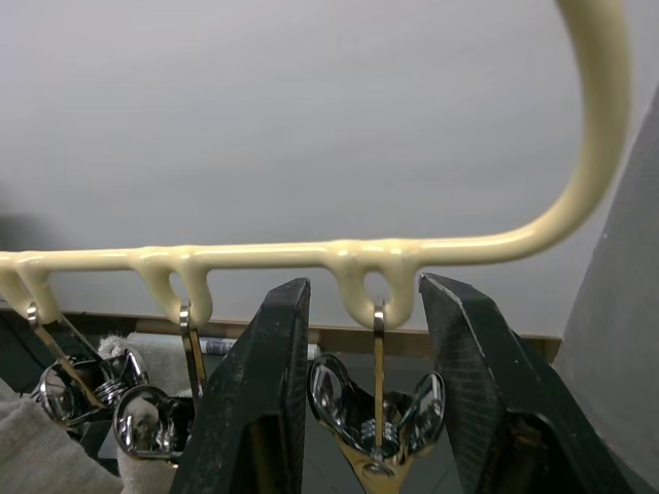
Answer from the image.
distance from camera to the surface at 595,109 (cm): 8
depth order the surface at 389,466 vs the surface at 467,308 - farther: surface at 389,466
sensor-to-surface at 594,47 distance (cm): 7
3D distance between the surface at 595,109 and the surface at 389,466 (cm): 9
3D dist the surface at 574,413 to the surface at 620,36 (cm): 7
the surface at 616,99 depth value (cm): 8
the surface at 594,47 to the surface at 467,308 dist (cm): 5
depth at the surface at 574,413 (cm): 6
